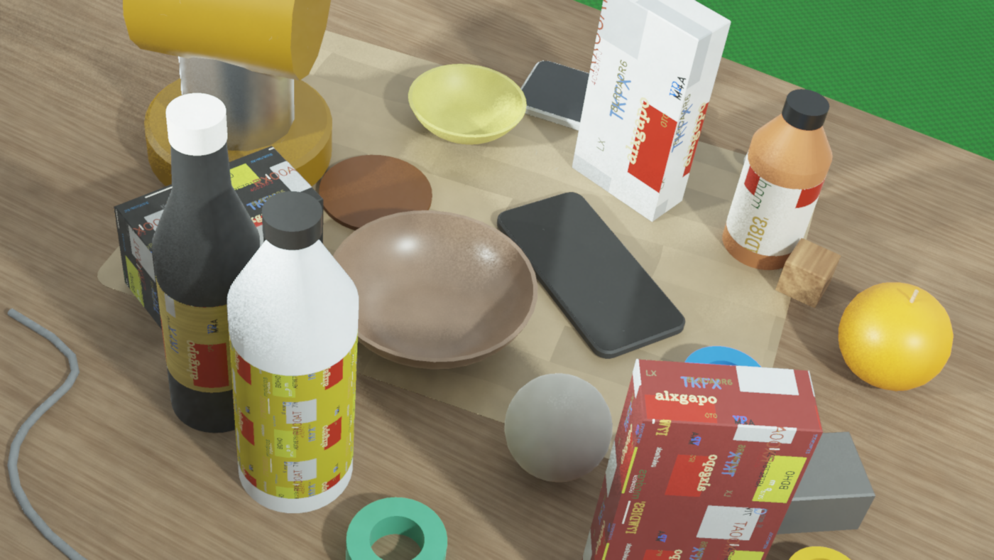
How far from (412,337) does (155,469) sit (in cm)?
19.1

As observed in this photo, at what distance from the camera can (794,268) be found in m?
0.925

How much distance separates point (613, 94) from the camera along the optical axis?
0.950 metres

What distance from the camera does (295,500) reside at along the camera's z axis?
2.500 ft

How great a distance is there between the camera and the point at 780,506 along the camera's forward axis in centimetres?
66.0

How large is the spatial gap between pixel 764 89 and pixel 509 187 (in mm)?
274

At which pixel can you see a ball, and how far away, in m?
(558, 427), 0.761 m

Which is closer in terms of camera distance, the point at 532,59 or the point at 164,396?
the point at 164,396

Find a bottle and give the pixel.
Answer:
(200,263)

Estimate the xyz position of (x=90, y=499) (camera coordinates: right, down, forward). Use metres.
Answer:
(-0.241, 0.130, 0.763)

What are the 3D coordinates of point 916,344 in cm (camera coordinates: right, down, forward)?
(27.5, 4.2, 84.2)

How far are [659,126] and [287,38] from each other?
0.274 meters

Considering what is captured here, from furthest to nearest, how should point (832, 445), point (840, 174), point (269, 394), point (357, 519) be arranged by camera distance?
point (840, 174) > point (832, 445) > point (357, 519) > point (269, 394)

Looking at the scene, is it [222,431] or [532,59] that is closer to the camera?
[222,431]

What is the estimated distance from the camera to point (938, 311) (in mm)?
856

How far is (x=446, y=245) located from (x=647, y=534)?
1.023 feet

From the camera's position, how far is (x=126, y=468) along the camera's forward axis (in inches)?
30.75

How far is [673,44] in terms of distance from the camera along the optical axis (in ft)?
2.906

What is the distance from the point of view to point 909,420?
2.864 ft
